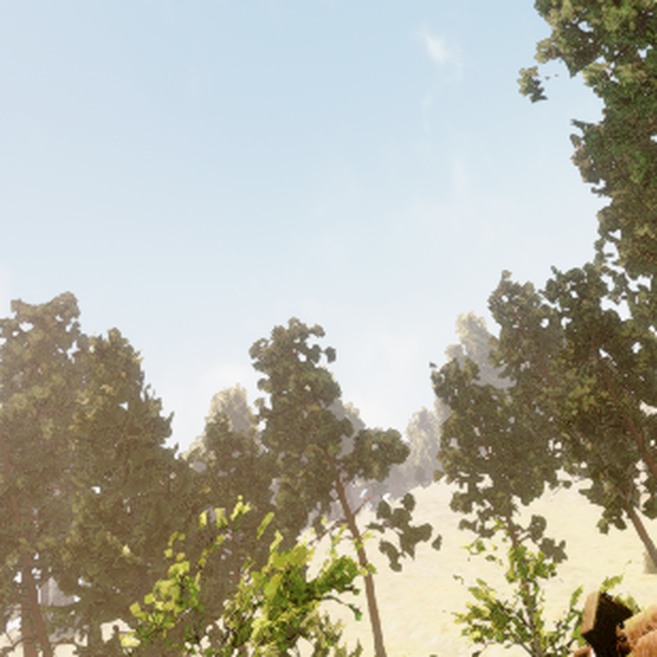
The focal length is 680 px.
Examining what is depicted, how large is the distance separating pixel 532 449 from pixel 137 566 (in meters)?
27.1

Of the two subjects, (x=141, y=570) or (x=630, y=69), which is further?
(x=141, y=570)

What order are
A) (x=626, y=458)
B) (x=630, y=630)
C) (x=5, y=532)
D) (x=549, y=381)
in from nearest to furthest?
(x=630, y=630)
(x=626, y=458)
(x=5, y=532)
(x=549, y=381)

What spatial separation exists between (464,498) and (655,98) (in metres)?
30.2

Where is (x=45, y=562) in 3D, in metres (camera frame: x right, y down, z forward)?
(-16.82, 13.92, 48.20)

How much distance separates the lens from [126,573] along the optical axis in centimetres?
4743

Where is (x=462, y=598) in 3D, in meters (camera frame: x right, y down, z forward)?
(14.63, 27.52, 73.74)

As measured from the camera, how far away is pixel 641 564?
242 ft

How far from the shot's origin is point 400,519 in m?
50.7

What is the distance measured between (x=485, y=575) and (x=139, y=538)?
46.8 m

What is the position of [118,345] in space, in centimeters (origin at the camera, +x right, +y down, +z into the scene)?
(-1516, 73, 5517)

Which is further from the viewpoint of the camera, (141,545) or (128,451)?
(128,451)

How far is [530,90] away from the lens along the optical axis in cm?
4033

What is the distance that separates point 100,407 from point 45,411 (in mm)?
18435

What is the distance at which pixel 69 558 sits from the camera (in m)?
47.4

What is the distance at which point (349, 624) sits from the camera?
256ft

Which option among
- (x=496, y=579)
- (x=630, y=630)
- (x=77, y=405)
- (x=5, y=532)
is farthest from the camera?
(x=496, y=579)

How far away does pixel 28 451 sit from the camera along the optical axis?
54.8 m

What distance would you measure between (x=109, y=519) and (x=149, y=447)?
4.83 metres

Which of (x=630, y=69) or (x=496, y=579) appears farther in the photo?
(x=496, y=579)

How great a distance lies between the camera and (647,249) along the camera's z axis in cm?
4293

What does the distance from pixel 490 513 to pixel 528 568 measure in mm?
23061

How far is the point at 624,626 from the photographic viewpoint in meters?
5.31
